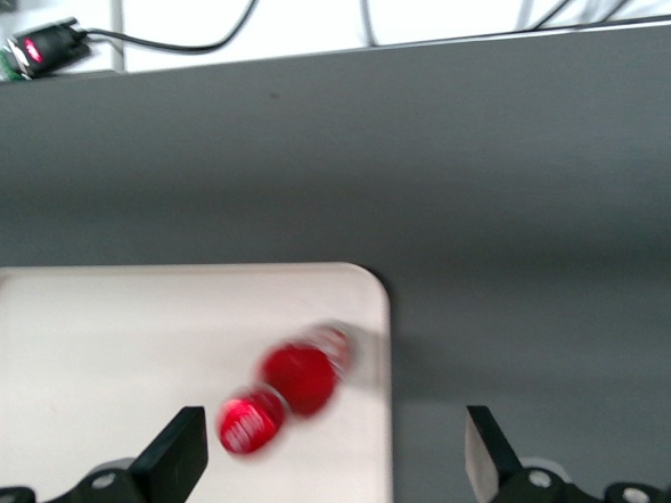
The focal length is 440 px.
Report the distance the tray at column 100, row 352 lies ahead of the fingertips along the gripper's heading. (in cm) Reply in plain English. The forward distance from the fingertips along the gripper's pointing direction to the tray is 22.9 cm.
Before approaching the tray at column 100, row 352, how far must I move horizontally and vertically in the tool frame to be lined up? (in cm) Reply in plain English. To center the tray at column 100, row 352 on the tool axis, the gripper moves 22.2 cm to the left and 5.5 cm down.
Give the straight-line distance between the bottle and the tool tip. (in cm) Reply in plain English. Measured from the fingertips, the bottle is 8.9 cm away.
